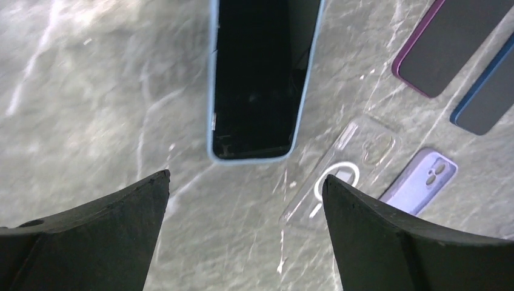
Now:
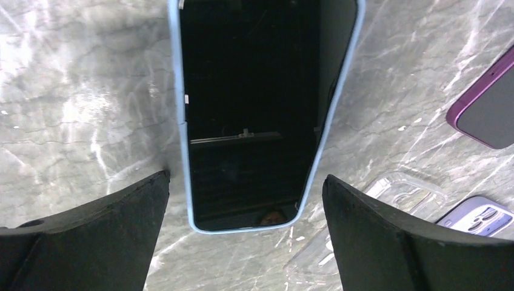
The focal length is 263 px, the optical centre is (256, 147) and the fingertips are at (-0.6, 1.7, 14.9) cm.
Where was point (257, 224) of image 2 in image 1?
[260, 155]
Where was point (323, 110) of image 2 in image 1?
[298, 59]
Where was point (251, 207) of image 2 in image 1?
[257, 138]
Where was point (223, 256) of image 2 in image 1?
[229, 201]
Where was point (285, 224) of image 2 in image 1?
[281, 157]
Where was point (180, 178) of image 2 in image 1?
[202, 111]
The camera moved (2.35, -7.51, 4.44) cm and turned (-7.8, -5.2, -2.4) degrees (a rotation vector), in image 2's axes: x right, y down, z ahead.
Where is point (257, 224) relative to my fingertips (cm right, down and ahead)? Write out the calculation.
In image 1: (260, 155)
Lens distortion: small
Corrected for the turn = (260, 155) rotated by (7.8, 5.2, 2.4) degrees = (284, 120)
Shift in y = 120 - 224 = -104 px
Pixels from centre = 120 - 147 = -27 px
Depth = (focal length * move down - pixels from centre * move ahead) / shift = (263 * (-7.51) - (-27) * 4.44) / (-104) = (-1975.13 - (-119.88)) / (-104) = -1855.25 / (-104) = 17.8 cm
Right of the camera = (x - centre x) * depth / focal length = (257 - 256) * 17.8 / 263 = 0.1 cm
Down from the camera = (y - centre y) * depth / focal length = (224 - 147) * 17.8 / 263 = 5.2 cm
From the fingertips = (right, down, depth) - fingertips = (0.1, 5.2, 17.8) - (-0.6, 1.7, 14.9) = (0.7, 3.5, 2.9) cm
Would closing now pinch that exact spot? no
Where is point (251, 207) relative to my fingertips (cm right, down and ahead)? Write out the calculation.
In image 1: (257, 138)
Lens distortion: small
Corrected for the turn = (257, 138) rotated by (7.8, 5.2, 2.4) degrees = (282, 102)
Shift in y = 102 - 207 = -105 px
Pixels from centre = 102 - 147 = -45 px
Depth = (focal length * move down - pixels from centre * move ahead) / shift = (263 * (-7.51) - (-45) * 4.44) / (-105) = (-1975.13 - (-199.8)) / (-105) = -1775.33 / (-105) = 16.9 cm
Right of the camera = (x - centre x) * depth / focal length = (251 - 256) * 16.9 / 263 = -0.3 cm
Down from the camera = (y - centre y) * depth / focal length = (207 - 147) * 16.9 / 263 = 3.9 cm
From the fingertips = (right, down, depth) - fingertips = (-0.3, 3.9, 16.9) - (-0.6, 1.7, 14.9) = (0.3, 2.2, 2.0) cm
Would closing now pinch that exact spot? no
